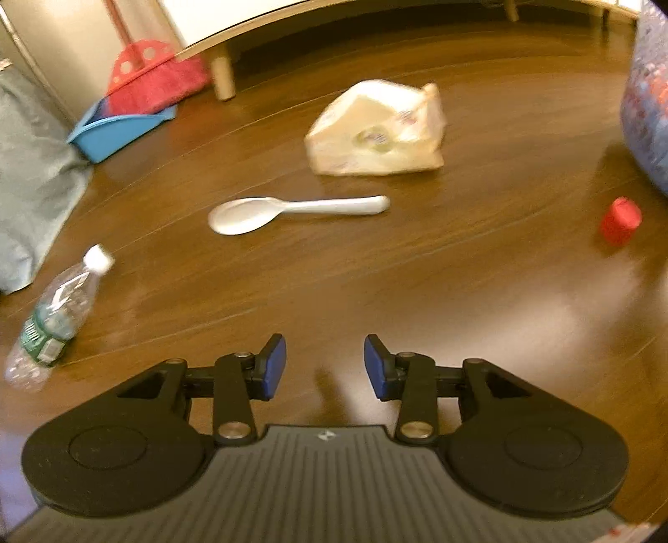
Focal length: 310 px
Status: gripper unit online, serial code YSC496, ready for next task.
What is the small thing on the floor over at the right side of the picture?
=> It looks like a small red cap.
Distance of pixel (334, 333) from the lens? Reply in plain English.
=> In camera coordinates, pixel (334, 333) has a depth of 20.6 centimetres.
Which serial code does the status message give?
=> Serial code YSC496
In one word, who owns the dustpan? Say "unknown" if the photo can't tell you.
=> Unknown
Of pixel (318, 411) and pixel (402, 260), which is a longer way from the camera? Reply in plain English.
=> Comparing pixel (402, 260) and pixel (318, 411), the more distant object is pixel (402, 260).
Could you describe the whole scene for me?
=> A dark two-fingered gripper is held open above a shiny brown wooden floor. Scattered on the floor are a pale spoon, a crumpled cream-coloured wrapper or bag, an empty-looking plastic bottle and a small red item. A blue dustpan with something red and spotted on it sits at the back, near a piece of furniture with wooden legs.
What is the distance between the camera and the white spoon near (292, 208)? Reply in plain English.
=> The range from the camera to the white spoon near (292, 208) is 27.0 centimetres.
